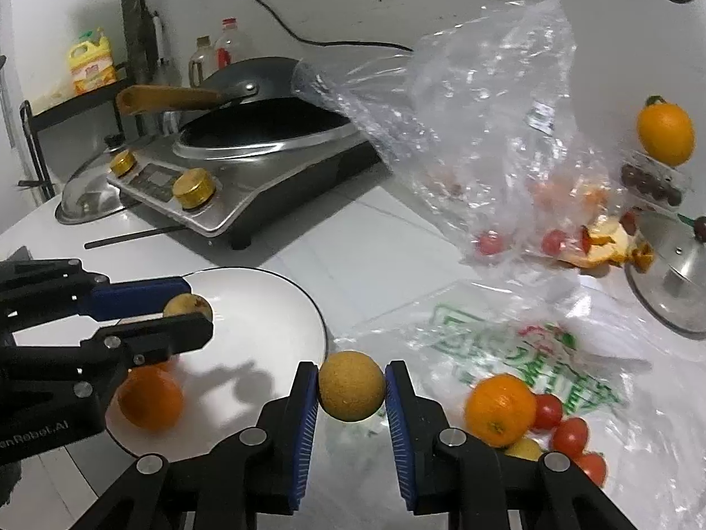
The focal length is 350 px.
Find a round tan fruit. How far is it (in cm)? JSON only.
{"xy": [350, 386], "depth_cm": 10.9}
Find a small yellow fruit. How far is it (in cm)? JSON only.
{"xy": [523, 449], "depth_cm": 16.7}
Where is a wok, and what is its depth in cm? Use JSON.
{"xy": [253, 137], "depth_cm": 37.7}
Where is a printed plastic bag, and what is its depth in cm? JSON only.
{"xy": [525, 345], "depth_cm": 23.6}
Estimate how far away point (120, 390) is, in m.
0.176
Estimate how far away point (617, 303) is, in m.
0.181
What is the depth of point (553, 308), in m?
0.193
